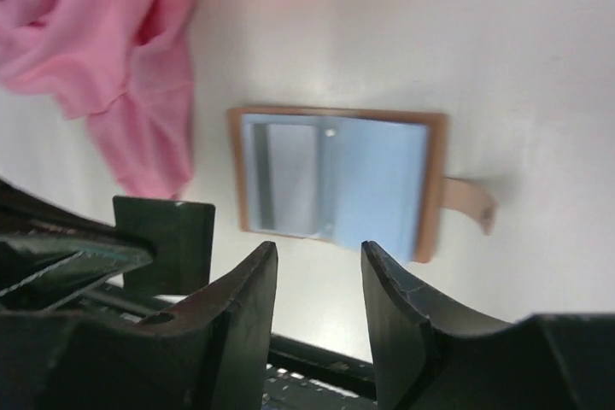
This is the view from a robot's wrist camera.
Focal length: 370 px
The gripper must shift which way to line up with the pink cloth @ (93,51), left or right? I'm going with left.
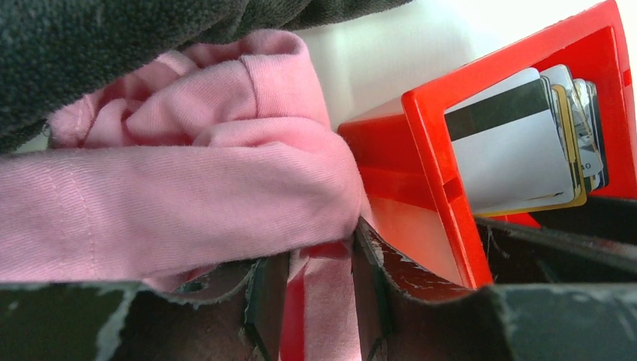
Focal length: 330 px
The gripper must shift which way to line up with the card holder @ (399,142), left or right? I'm going with right.
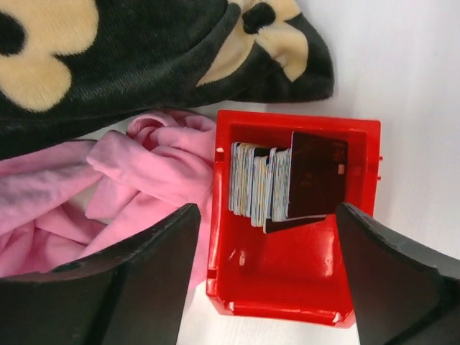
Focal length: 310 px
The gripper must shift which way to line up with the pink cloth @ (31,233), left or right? I'm going with left.
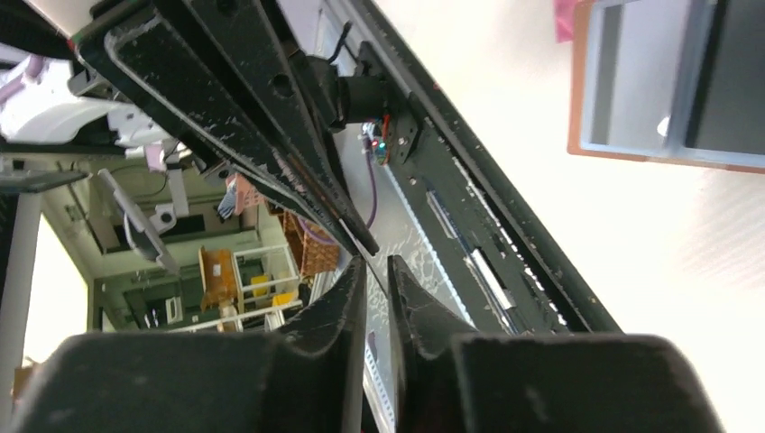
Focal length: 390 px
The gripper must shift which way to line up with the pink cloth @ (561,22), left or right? I'm going with right.
